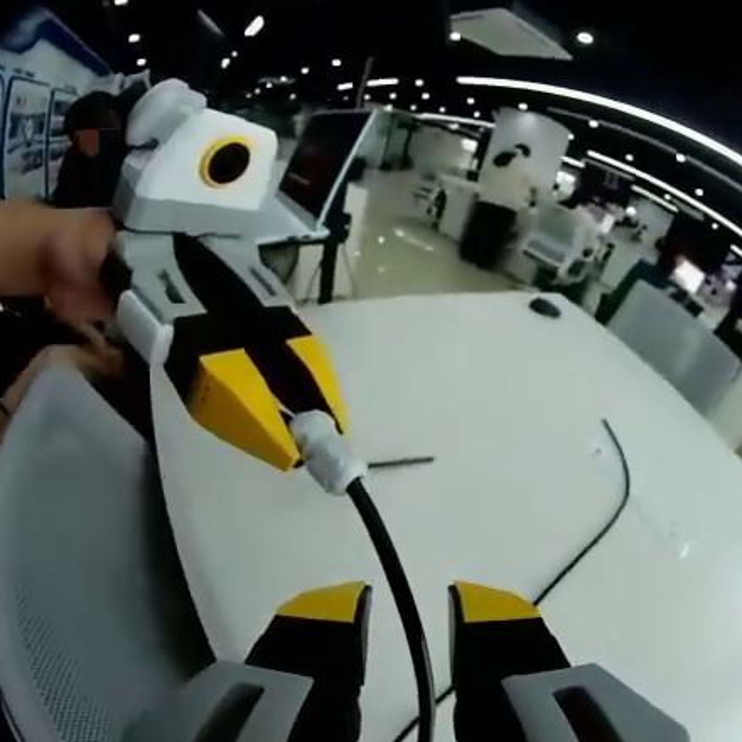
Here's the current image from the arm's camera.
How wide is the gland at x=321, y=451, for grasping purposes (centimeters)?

1.6 centimetres

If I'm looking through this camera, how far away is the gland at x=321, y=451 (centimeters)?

11.8 centimetres

